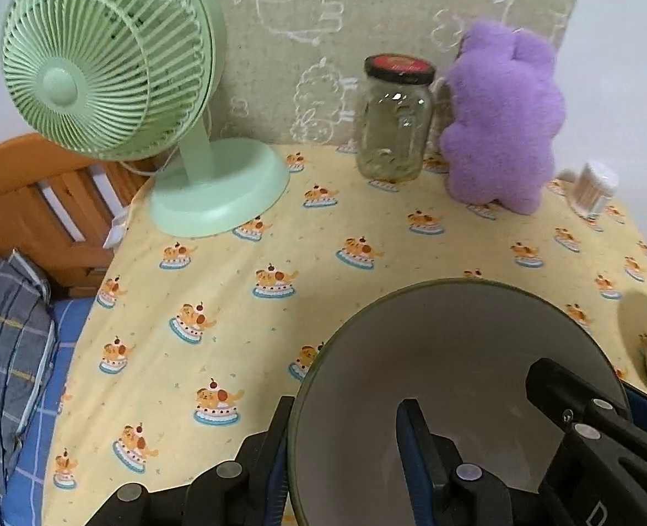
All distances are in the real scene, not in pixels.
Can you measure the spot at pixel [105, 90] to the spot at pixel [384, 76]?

about 0.242 meters

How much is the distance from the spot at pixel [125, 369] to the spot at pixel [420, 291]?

about 0.258 meters

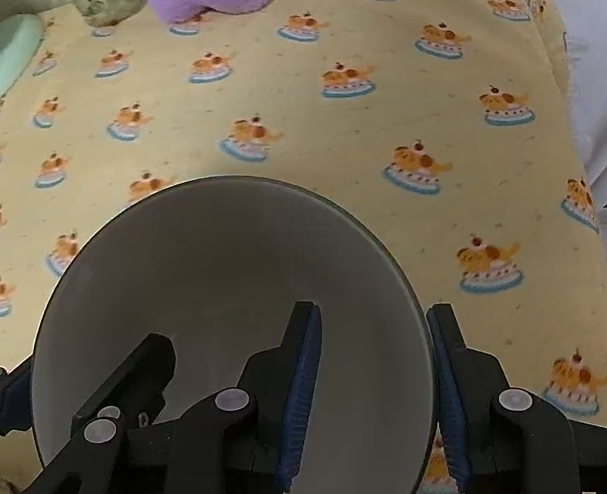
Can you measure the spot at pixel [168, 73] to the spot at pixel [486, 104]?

about 0.262 meters

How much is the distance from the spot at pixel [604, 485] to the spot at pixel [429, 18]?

about 0.350 meters

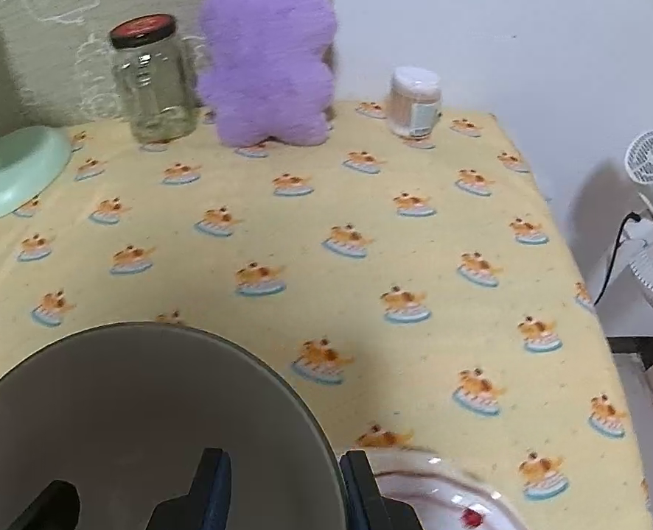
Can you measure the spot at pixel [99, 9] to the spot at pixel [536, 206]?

about 0.536 meters

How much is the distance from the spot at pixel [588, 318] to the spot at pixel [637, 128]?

about 0.453 meters

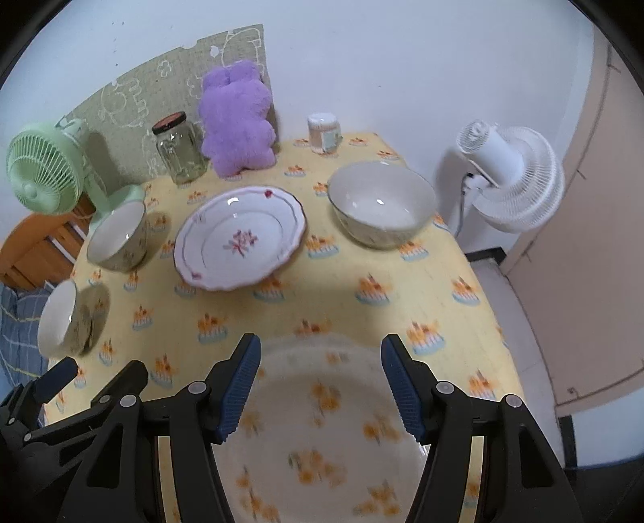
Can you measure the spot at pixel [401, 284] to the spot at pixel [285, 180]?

about 0.261 meters

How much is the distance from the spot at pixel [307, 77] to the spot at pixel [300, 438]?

about 0.576 meters

